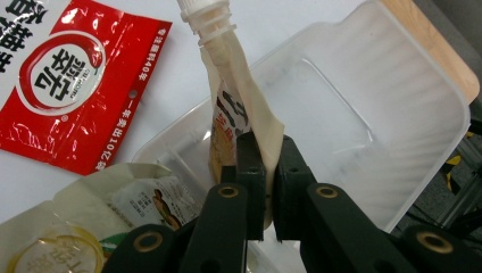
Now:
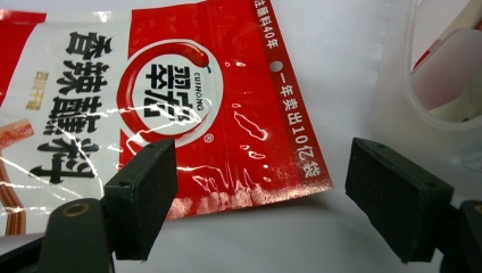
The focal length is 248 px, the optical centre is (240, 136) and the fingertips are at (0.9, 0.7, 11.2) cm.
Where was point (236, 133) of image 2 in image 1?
[81, 124]
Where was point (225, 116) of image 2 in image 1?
[83, 110]
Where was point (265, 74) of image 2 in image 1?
[123, 96]
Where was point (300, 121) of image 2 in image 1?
[118, 136]
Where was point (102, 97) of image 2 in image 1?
[14, 57]
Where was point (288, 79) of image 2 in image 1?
[132, 106]
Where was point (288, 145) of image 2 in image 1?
[101, 146]
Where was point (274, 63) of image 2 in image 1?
[133, 90]
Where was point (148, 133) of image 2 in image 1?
[31, 97]
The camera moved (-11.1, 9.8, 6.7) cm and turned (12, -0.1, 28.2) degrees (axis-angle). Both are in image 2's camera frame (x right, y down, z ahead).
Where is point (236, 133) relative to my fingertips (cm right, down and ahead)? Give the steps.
Match in image 1: (81, 124)
Lens distortion: small
With the camera's turn undone = (81, 124) rotated by (-12, 0.1, -28.2) degrees = (101, 255)
Shift in x = 101 − 236 = -135 px
Pixels from centre = 101 − 240 = -139 px
Depth = (focal length × move right − pixels from centre × move ahead) ÷ shift = (248 × (-11.1) − (-139) × 6.7) ÷ (-135) = (-2752.8 − (-931.3)) ÷ (-135) = -1821.5 ÷ (-135) = 13.5 cm
Right of the camera = (x − centre x) × depth ÷ focal length = (236 − 240) × 13.5 ÷ 248 = -0.2 cm
Down from the camera = (y − centre y) × depth ÷ focal length = (133 − 136) × 13.5 ÷ 248 = -0.2 cm
From the fingertips = (right, down, depth) − fingertips = (-0.2, -0.2, 13.5) − (0.9, 0.7, 11.2) = (-1.1, -0.9, 2.3) cm
Between the fingers? no
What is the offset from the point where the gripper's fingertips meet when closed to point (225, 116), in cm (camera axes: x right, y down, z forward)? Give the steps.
Match in image 1: (83, 110)
Lens distortion: small
With the camera's turn undone = (83, 110) rotated by (-12, 0.1, -28.2) degrees = (98, 240)
Shift in x = 98 − 225 = -127 px
Pixels from centre = 98 − 240 = -142 px
Depth = (focal length × move right − pixels from centre × move ahead) ÷ shift = (248 × (-11.1) − (-142) × 6.7) ÷ (-127) = (-2752.8 − (-951.4)) ÷ (-127) = -1801.4 ÷ (-127) = 14.2 cm
Right of the camera = (x − centre x) × depth ÷ focal length = (225 − 240) × 14.2 ÷ 248 = -0.9 cm
Down from the camera = (y − centre y) × depth ÷ focal length = (116 − 136) × 14.2 ÷ 248 = -1.1 cm
From the fingertips = (right, down, depth) − fingertips = (-0.9, -1.1, 14.2) − (0.9, 0.7, 11.2) = (-1.8, -1.8, 3.0) cm
Between the fingers? no
